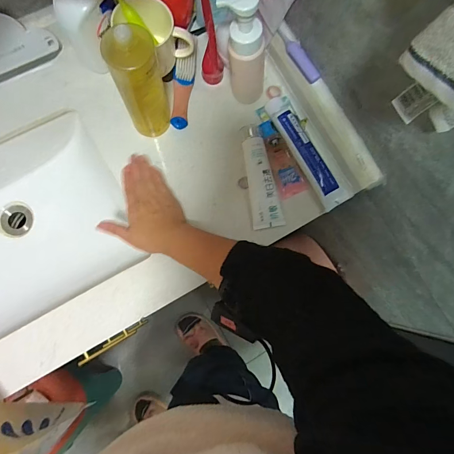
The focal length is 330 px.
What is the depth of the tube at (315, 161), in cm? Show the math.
Endpoints: (277, 97), (341, 203)
Real size ≈ 20.8 cm
Apparent size = √((341 − 277)² + (203 − 97)²) = 124 px
Depth = focal length × real size / apparent size = 330 × 20.8 / 124 = 55.4 cm
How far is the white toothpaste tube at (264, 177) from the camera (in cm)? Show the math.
Endpoints: (249, 125), (270, 227)
Real size ≈ 17.0 cm
Apparent size = √((270 − 249)² + (227 − 125)²) = 104 px
Depth = focal length × real size / apparent size = 330 × 17.0 / 104 = 53.9 cm
